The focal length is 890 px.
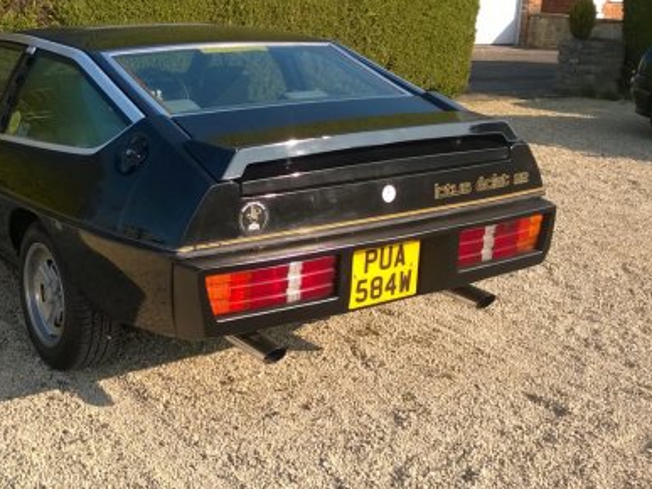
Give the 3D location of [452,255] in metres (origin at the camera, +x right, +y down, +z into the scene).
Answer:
(0.46, 0.04, 3.30)

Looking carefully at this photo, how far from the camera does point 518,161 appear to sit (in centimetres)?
356

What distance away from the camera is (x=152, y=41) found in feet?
12.4

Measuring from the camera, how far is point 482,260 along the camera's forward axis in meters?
3.45

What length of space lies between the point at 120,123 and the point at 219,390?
3.56 ft

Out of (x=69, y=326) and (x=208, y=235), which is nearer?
(x=208, y=235)

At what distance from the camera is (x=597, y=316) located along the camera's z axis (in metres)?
4.36

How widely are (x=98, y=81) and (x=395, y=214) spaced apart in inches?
49.8

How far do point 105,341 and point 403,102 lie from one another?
5.04ft

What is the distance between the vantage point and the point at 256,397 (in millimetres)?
3390

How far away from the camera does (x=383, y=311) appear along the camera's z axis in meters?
4.23

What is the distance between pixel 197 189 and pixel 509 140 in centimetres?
137

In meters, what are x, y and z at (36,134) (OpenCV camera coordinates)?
(-1.19, -0.45, 3.55)

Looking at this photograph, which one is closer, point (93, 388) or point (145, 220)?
point (145, 220)

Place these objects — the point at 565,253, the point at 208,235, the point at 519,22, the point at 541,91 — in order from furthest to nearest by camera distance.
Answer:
the point at 519,22, the point at 541,91, the point at 565,253, the point at 208,235

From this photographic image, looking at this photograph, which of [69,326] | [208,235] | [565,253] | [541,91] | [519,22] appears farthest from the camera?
[519,22]

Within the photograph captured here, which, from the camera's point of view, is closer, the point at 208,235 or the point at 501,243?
the point at 208,235

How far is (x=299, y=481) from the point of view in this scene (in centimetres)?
286

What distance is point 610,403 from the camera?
11.4ft

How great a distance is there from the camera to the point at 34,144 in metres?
3.51

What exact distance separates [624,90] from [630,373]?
10075 mm

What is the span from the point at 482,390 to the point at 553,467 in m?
0.56

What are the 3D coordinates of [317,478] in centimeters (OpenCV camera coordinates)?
(-3, 75, 288)
